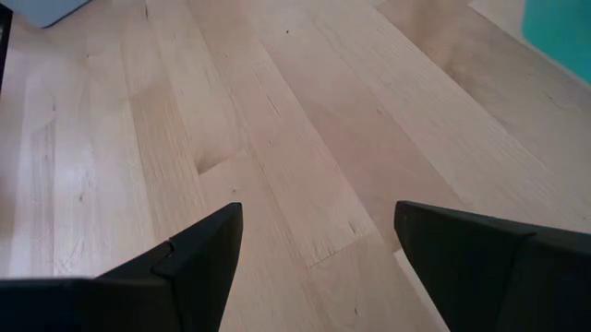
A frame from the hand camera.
[request] Which of these is closer to the viewer: the spot at <96, 190> or the spot at <438, 232>?
[reply] The spot at <438, 232>.
[request] distance from camera to the spot at <492, 263>? Report lengths in centimeters.
[reply] 6.2 centimetres.
[request] How far into the scene is the spot at <506, 33>, counting from the camera? Report lengths in centimeters.
[reply] 19.7 centimetres.
